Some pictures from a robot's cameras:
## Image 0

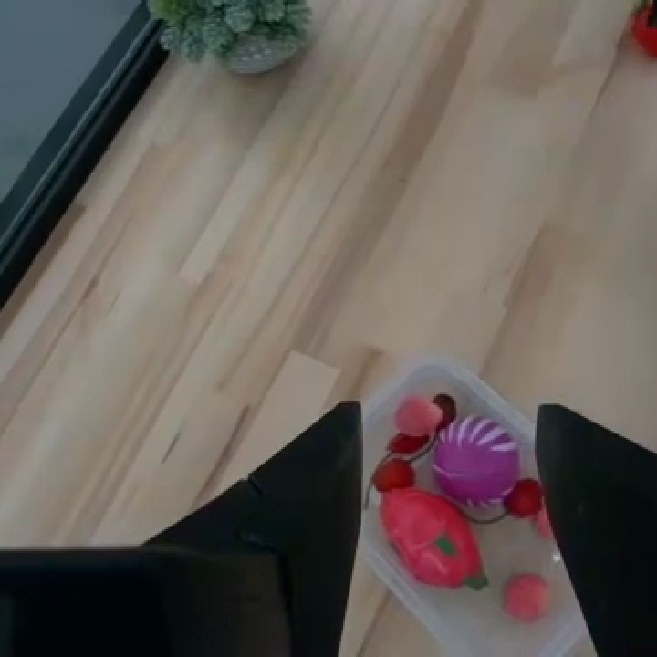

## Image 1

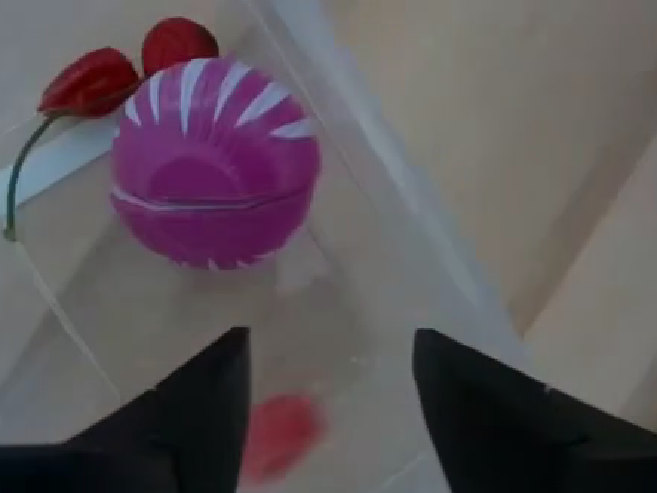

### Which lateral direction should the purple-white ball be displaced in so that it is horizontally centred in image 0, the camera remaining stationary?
left

